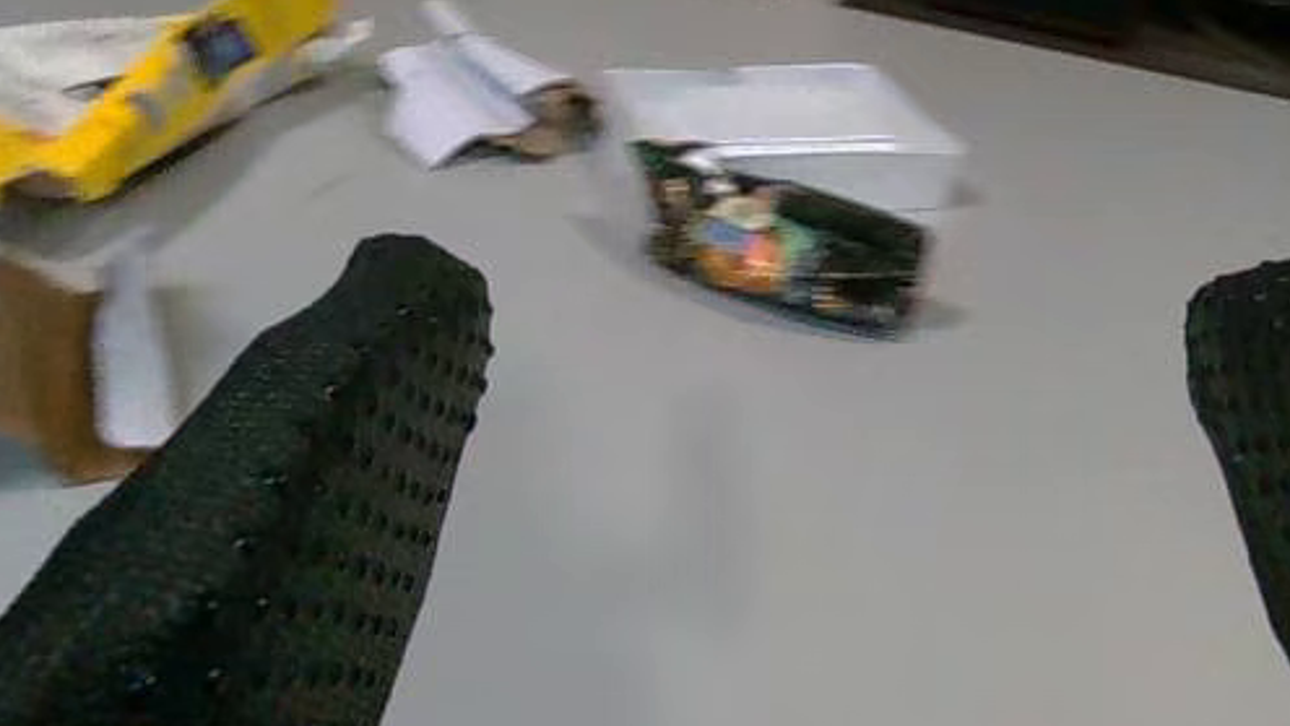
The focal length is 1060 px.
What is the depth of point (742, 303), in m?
0.382
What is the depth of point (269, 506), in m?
0.061
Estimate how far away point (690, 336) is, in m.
0.360
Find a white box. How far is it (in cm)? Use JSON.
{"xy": [836, 128], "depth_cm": 46.7}
